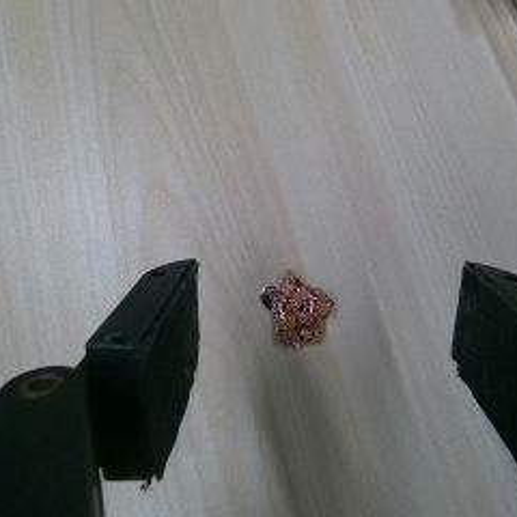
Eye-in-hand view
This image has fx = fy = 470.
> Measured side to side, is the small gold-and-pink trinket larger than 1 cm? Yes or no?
yes
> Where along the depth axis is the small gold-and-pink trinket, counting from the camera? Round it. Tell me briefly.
Around 14 cm.
